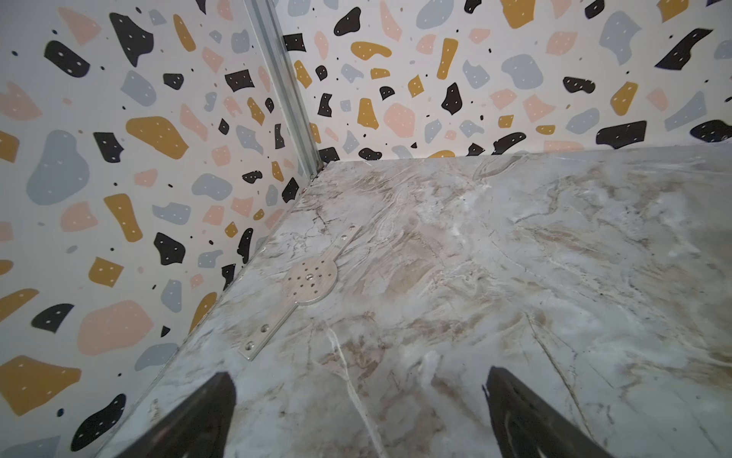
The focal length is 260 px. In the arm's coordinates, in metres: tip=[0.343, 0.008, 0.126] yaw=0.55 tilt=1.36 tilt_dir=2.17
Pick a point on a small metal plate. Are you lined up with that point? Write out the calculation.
Small metal plate: pixel (311, 283)
Going straight down, the gripper lands: below the image
Offset right in the image ≈ -0.076 m
Offset up in the image ≈ 0.158 m
Image right, in the arm's axes = (cos(yaw), sin(yaw)) = (cos(0.55), sin(0.55)) = (0.853, 0.523)
Image up, in the arm's axes = (-sin(yaw), cos(yaw)) = (-0.523, 0.853)
Move = offset right * image right + offset up * image up = -0.076 * (0.853, 0.523) + 0.158 * (-0.523, 0.853) = (-0.147, 0.095) m
Target = tip + move = (0.343, 0.008) + (-0.147, 0.095) = (0.196, 0.103) m
Length of the move = sqrt((-0.147)^2 + 0.095^2) = 0.175 m
Lined up (within 0.02 m)? 0.175 >= 0.02, so no
